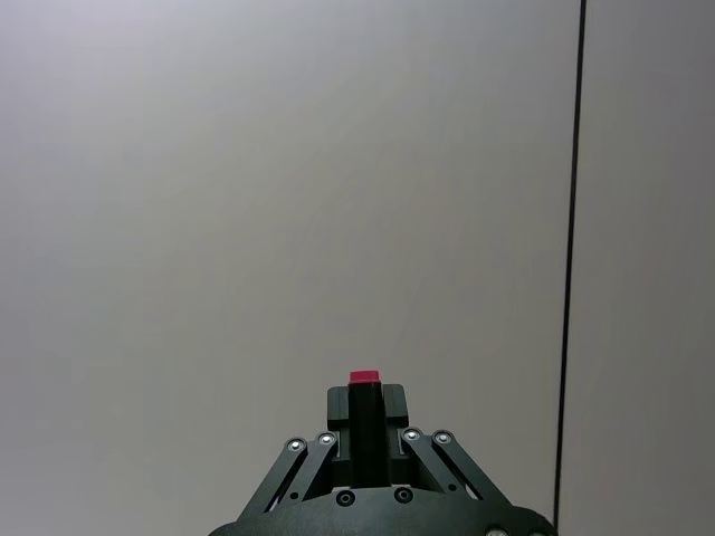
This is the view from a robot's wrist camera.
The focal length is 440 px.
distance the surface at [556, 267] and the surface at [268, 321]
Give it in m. About 0.258 m
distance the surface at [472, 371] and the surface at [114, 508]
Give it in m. About 0.421 m
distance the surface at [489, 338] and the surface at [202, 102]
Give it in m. About 0.353 m
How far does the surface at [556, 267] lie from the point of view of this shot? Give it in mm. About 344 mm
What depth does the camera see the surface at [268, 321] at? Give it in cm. About 42.2 cm
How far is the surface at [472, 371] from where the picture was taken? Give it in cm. About 36.5 cm
